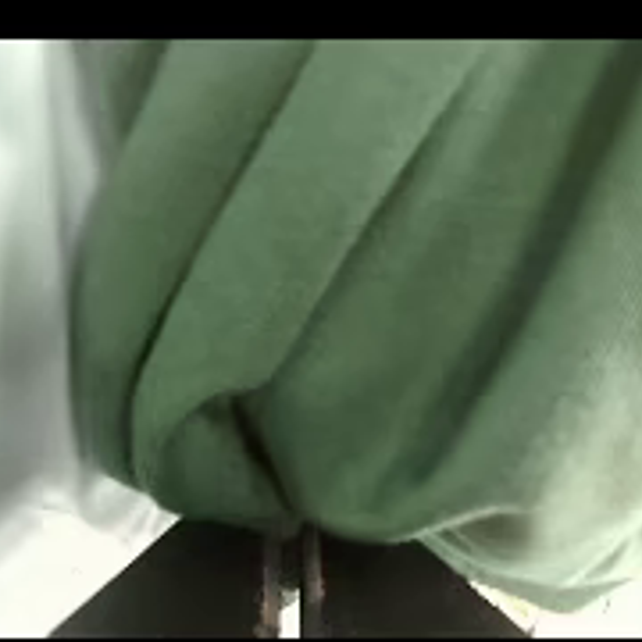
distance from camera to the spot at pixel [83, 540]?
about 15 cm
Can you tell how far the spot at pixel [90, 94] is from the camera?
about 11 cm
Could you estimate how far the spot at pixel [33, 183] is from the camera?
about 11 cm
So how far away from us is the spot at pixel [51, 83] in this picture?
about 10 cm
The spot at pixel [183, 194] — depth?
about 11 cm
